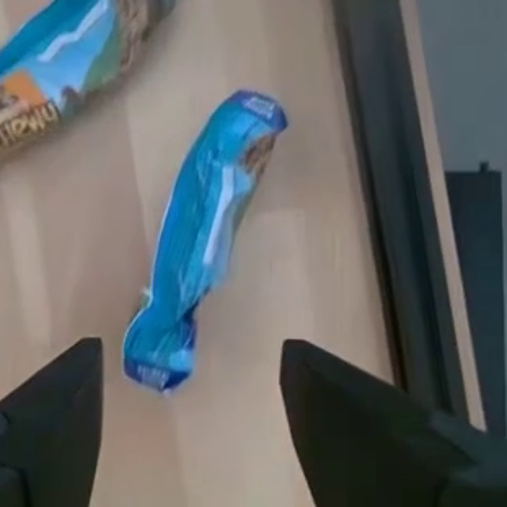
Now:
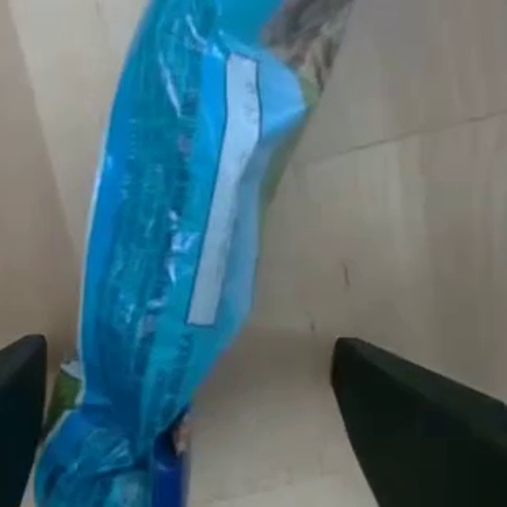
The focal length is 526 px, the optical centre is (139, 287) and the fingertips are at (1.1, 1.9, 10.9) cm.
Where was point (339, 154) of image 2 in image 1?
[268, 211]
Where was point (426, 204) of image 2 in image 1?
[306, 242]
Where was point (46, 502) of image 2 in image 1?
[134, 343]
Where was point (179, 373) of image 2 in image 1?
[196, 283]
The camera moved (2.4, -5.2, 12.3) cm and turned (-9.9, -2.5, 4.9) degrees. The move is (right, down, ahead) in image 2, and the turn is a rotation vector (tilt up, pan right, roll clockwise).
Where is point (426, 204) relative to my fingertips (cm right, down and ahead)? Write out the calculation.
In image 1: (306, 242)
Lens distortion: small
With the camera's turn undone = (306, 242) rotated by (9.9, 2.5, -4.9) degrees = (329, 131)
Shift in x = 329 − 426 = -97 px
Pixels from centre = 329 − 139 = 190 px
Depth = (focal length × move right − pixels from centre × move ahead) ÷ shift = (526 × 2.4 − 190 × 12.3) ÷ (-97) = (1262.4 − 2337) ÷ (-97) = -1074.6 ÷ (-97) = 11.1 cm
Right of the camera = (x − centre x) × depth ÷ focal length = (426 − 139) × 11.1 ÷ 526 = 6.1 cm
Down from the camera = (y − centre y) × depth ÷ focal length = (204 − 287) × 11.1 ÷ 526 = -1.8 cm
From the fingertips = (right, down, depth) − fingertips = (6.1, -1.8, 11.1) − (1.1, 1.9, 10.9) = (5.0, -3.7, 0.2) cm
Between the fingers? no
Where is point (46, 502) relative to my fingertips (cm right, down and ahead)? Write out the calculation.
In image 1: (134, 343)
Lens distortion: small
With the camera's turn undone = (134, 343) rotated by (9.9, 2.5, -4.9) degrees = (158, 251)
Shift in y = 251 − 502 = -251 px
Pixels from centre = 251 − 287 = -36 px
Depth = (focal length × move down − pixels from centre × move ahead) ÷ shift = (526 × (-5.2) − (-36) × 12.3) ÷ (-251) = (-2735.2 − (-442.8)) ÷ (-251) = -2292.4 ÷ (-251) = 9.1 cm
Right of the camera = (x − centre x) × depth ÷ focal length = (46 − 139) × 9.1 ÷ 526 = -1.6 cm
Down from the camera = (y − centre y) × depth ÷ focal length = (502 − 287) × 9.1 ÷ 526 = 3.7 cm
From the fingertips = (right, down, depth) − fingertips = (-1.6, 3.7, 9.1) − (1.1, 1.9, 10.9) = (-2.7, 1.8, -1.8) cm
Between the fingers? maybe
